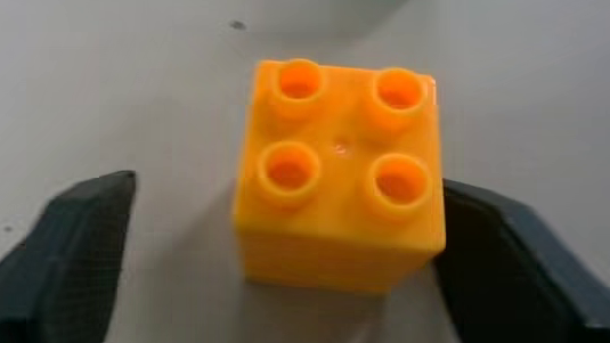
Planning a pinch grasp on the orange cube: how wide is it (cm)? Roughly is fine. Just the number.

3

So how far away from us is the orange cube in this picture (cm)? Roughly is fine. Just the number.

7

